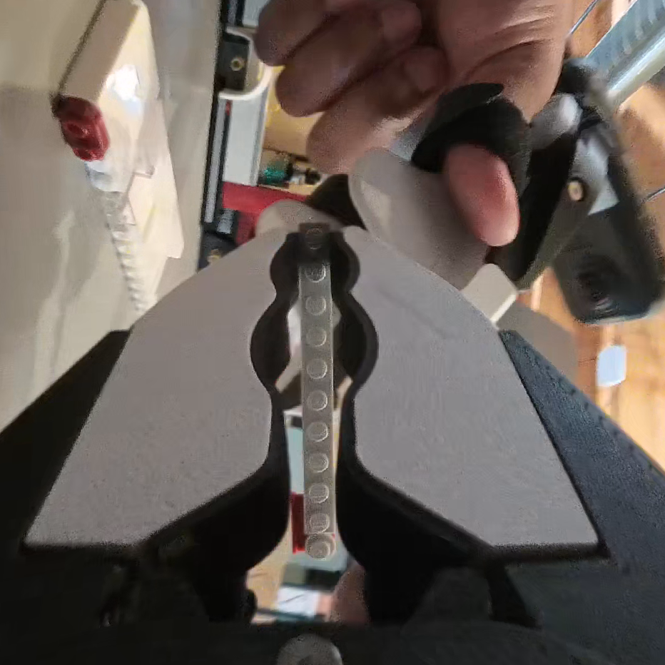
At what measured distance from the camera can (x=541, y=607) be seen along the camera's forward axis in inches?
2.45

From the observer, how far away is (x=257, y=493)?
0.073 meters

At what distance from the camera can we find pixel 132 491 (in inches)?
2.82

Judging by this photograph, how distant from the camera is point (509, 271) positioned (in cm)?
16.3

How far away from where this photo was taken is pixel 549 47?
0.170 m

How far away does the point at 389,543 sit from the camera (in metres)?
0.074
